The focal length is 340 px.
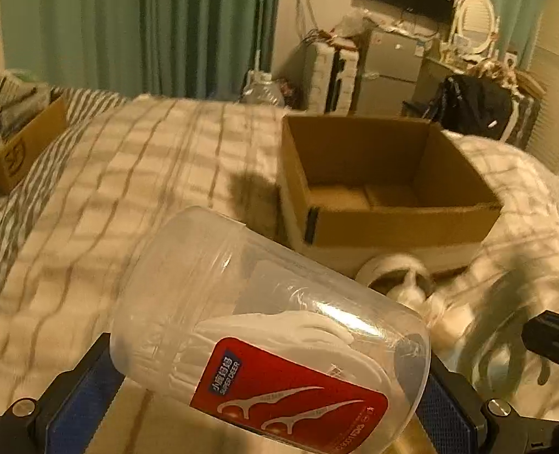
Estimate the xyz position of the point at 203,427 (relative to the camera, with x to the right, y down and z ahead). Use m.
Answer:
(-0.037, 0.100, 0.145)

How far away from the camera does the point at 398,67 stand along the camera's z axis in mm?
1916

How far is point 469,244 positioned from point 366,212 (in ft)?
0.48

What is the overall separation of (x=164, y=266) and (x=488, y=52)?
3.02 meters

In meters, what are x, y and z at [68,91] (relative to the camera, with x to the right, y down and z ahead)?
(-0.469, -0.313, 0.608)

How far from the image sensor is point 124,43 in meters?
1.66

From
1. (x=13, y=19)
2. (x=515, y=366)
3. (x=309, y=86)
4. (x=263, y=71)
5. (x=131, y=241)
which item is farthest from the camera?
(x=263, y=71)

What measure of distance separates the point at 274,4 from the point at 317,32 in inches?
14.14

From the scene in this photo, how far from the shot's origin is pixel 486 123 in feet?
4.33

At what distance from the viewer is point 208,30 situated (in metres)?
2.05

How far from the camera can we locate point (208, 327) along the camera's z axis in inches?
3.09

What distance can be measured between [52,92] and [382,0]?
7.440ft

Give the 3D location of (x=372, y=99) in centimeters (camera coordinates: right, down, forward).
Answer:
(61.0, -82.9, 202.8)

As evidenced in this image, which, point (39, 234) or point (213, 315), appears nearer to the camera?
point (213, 315)

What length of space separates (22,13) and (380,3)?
219.2 centimetres

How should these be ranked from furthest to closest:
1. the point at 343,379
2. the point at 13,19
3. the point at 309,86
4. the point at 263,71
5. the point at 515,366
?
the point at 263,71 > the point at 309,86 > the point at 13,19 > the point at 515,366 > the point at 343,379

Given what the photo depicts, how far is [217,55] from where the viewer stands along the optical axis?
2.14m

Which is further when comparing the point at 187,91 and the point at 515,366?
the point at 187,91

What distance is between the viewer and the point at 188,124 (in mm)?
490

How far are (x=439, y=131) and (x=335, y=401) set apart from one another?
430 mm

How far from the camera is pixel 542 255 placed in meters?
0.33

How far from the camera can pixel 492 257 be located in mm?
362
